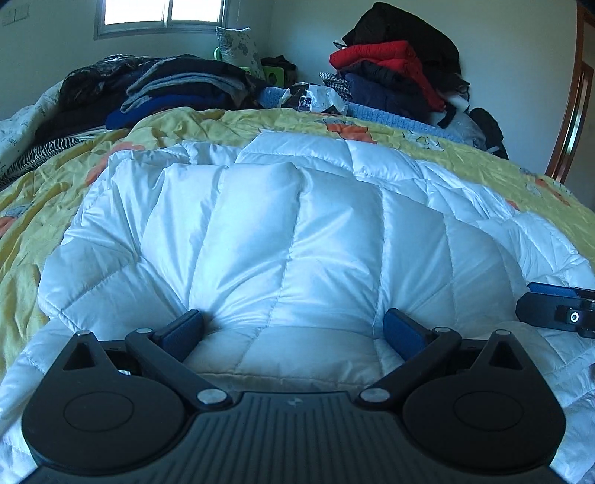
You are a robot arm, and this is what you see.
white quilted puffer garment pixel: (297,223)
